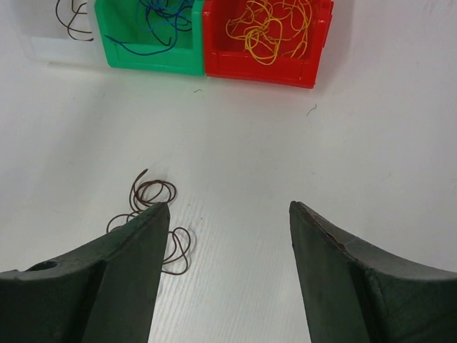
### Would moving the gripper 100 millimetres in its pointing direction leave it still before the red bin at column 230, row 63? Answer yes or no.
yes

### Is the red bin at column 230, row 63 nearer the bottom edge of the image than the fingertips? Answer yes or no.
no

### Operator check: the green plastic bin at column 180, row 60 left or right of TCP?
left

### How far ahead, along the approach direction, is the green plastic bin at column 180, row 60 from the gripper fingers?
0.229 metres

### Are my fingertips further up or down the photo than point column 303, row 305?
up

